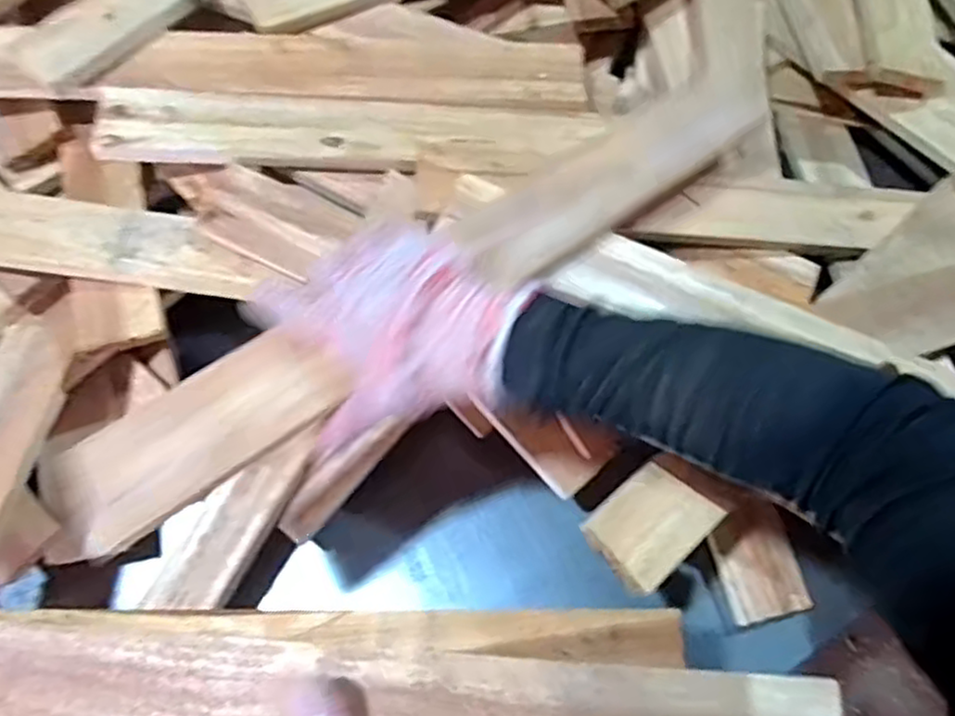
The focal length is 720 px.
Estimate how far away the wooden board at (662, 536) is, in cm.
47.5
